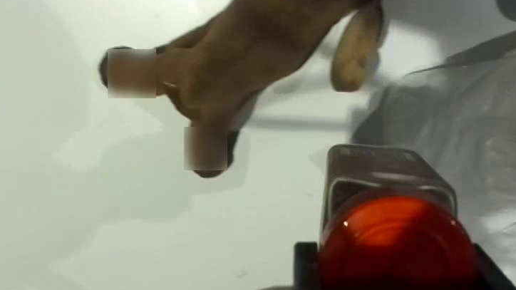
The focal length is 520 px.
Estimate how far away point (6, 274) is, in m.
0.476
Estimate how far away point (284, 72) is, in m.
0.346
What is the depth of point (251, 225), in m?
0.448
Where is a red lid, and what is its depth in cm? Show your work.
Pixel: (396, 251)
Endpoints: (320, 275), (475, 262)
Apparent size = √((475 - 320)² + (275 - 262)²) = 156 px
True size ≈ 4.4 cm
Distance from the camera = focal length · true size / apparent size = 520 · 4.4 / 156 = 14.7 cm
